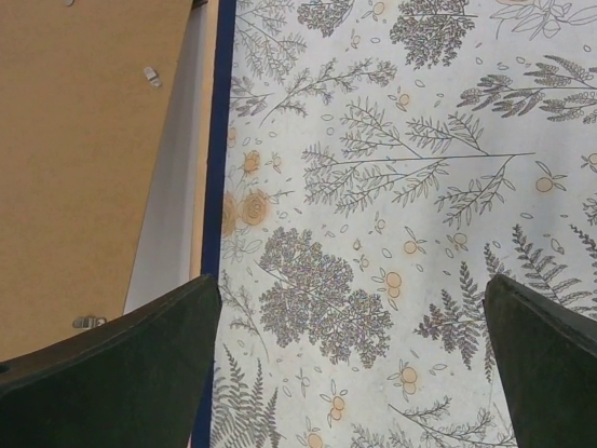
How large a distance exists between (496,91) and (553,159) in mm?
53

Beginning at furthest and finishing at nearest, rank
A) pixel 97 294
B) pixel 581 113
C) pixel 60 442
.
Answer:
1. pixel 97 294
2. pixel 581 113
3. pixel 60 442

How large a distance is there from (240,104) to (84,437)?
1.170 ft

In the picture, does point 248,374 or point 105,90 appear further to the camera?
point 105,90

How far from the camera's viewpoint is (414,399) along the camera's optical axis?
0.918 feet

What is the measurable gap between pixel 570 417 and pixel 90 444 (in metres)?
0.087

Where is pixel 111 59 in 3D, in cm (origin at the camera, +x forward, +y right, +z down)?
(42.2, -15.9, -14.1)

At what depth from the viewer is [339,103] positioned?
0.337 metres

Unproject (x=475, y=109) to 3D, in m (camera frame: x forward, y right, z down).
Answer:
(0.267, 0.105, -0.068)

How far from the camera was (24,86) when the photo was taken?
1.379ft

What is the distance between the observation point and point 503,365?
0.125 metres

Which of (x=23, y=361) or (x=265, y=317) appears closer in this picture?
(x=23, y=361)

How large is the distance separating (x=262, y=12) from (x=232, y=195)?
157mm

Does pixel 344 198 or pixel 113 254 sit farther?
pixel 113 254

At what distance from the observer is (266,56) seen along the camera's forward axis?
0.393 meters

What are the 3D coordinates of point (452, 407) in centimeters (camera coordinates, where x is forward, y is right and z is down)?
(26.3, 9.0, 10.7)

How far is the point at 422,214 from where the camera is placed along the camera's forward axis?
0.285 m

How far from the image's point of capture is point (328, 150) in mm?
340

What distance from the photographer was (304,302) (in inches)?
13.55

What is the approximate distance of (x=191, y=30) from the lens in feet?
1.479

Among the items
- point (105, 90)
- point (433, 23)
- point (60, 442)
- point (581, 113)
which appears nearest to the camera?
point (60, 442)

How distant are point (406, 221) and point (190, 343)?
0.195m

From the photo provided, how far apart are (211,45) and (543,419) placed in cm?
39.5
